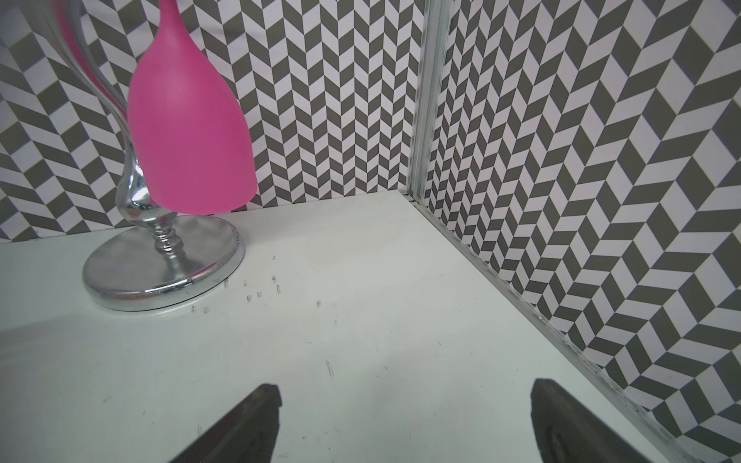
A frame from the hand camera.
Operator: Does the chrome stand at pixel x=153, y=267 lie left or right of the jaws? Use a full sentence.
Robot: To line up with the chrome stand, the gripper must shift left.
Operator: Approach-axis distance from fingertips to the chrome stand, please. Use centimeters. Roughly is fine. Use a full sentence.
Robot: Projected onto the approach axis, the distance from the fingertips to the chrome stand comes to 18 cm.
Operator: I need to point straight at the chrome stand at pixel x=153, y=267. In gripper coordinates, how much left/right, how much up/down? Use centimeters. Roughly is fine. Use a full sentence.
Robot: The alignment correction needed for the chrome stand at pixel x=153, y=267 in the gripper's own frame is 27 cm to the left and 6 cm down.
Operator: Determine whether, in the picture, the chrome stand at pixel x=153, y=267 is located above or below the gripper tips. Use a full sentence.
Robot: The chrome stand at pixel x=153, y=267 appears above the gripper tips in the picture.
